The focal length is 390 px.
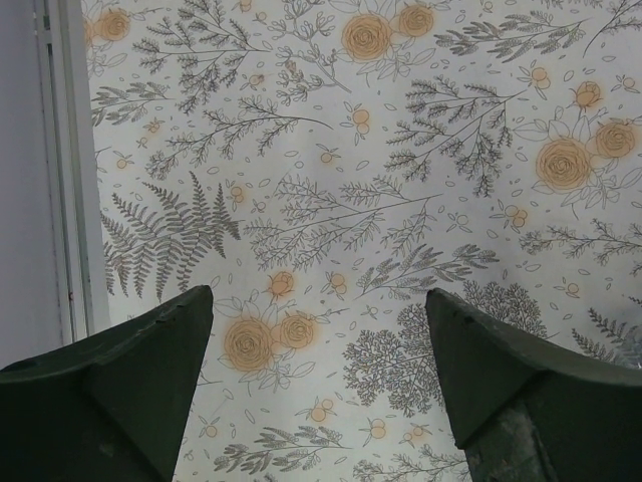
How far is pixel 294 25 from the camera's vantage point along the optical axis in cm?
32.1

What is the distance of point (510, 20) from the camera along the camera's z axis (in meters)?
0.301

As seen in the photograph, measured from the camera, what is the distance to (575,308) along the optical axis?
0.287 meters

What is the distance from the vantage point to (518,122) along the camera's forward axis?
0.297 meters

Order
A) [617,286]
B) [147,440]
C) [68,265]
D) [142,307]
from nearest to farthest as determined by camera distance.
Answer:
[147,440] → [617,286] → [142,307] → [68,265]

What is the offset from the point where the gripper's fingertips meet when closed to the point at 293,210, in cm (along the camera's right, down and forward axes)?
(-2.1, -4.7, 16.6)

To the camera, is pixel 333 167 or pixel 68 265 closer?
pixel 333 167

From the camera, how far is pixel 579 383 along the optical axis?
0.060 meters

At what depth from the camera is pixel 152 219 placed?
0.329 metres

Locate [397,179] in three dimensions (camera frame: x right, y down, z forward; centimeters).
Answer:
(5.9, -5.1, 30.6)

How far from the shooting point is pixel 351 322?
306mm

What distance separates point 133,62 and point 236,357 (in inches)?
10.55

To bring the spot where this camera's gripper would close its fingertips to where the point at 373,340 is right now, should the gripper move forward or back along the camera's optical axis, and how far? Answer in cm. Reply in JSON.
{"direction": "forward", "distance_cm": 15.4}

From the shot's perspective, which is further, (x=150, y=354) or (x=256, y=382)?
(x=256, y=382)

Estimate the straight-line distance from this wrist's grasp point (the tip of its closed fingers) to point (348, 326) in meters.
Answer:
0.165

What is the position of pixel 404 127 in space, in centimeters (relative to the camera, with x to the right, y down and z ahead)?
(6.5, -9.3, 30.7)

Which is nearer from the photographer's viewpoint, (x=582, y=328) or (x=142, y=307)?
(x=582, y=328)

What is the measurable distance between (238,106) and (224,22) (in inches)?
2.96

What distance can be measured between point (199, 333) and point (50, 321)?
1.055 feet

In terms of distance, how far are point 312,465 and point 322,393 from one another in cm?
5.7

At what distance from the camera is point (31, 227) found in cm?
36.2

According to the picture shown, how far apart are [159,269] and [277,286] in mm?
102

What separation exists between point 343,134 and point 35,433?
0.286 meters

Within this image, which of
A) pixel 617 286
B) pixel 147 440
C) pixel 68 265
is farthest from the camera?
pixel 68 265

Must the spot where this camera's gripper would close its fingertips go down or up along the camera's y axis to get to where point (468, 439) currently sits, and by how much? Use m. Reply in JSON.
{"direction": "down", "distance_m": 0.034}

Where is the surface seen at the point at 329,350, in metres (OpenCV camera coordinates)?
(0.006, 0.083, 0.307)

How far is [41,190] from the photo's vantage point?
0.374 meters
